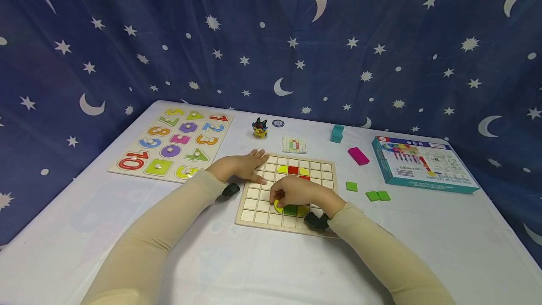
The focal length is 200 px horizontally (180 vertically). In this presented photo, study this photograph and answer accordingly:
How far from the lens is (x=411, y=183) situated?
51.4 centimetres

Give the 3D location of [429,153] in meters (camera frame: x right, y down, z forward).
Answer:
(0.451, 0.003, 0.578)

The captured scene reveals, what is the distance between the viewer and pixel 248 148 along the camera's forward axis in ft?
1.859

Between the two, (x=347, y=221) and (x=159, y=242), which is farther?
(x=347, y=221)

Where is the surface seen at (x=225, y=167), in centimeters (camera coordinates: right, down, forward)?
(-8.8, 3.1, 39.2)

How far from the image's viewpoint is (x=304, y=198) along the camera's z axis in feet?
1.204

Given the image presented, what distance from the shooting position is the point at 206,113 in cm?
65.2

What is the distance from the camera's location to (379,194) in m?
0.496

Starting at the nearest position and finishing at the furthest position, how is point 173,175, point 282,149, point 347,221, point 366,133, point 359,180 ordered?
point 347,221 → point 173,175 → point 359,180 → point 282,149 → point 366,133

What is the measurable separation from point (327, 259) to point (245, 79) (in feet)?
1.760

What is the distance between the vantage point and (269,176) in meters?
0.501

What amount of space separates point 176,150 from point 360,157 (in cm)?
50.1

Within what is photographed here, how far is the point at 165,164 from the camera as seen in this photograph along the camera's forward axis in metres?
0.489

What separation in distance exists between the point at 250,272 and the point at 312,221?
14.9 cm

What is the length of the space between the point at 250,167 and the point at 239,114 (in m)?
0.289

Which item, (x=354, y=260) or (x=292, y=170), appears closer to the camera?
(x=354, y=260)

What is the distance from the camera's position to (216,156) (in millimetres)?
531

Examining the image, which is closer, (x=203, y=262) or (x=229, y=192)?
(x=203, y=262)

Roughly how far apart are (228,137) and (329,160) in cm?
29.4

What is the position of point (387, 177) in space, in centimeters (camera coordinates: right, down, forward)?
(30.0, 7.1, 52.0)

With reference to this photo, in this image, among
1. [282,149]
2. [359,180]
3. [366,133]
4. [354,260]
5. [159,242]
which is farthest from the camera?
[366,133]

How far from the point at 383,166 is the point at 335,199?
277mm

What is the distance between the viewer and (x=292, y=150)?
0.580 metres
